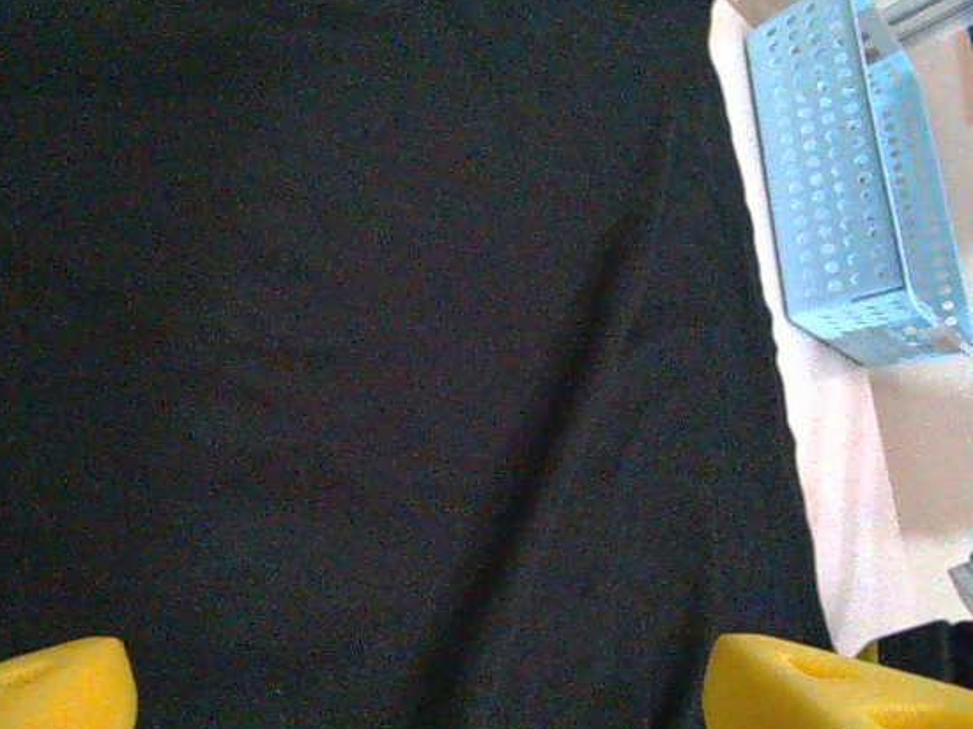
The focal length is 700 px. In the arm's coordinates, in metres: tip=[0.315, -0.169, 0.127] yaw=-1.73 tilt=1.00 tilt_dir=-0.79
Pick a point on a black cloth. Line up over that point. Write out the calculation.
Black cloth: at (310, 344)
Where the gripper would land: (128, 655)
Offset right in the picture ≈ 0.048 m
Offset up in the picture ≈ 0.094 m
Picture right, in the arm's axes = (cos(yaw), sin(yaw)) = (cos(-1.73), sin(-1.73)) = (-0.159, -0.987)
Picture up, in the arm's axes = (-sin(yaw), cos(yaw)) = (0.987, -0.159)
Move = offset right × picture right + offset up × picture up = 0.048 × (-0.159, -0.987) + 0.094 × (0.987, -0.159) = (0.085, -0.062) m
Goal = tip + move = (0.315, -0.169) + (0.085, -0.062) = (0.400, -0.231) m
Distance to move = √(0.085² + (-0.062)²) = 0.105 m
Already lined up (within 0.02 m)? 0.105 ≥ 0.02, so no
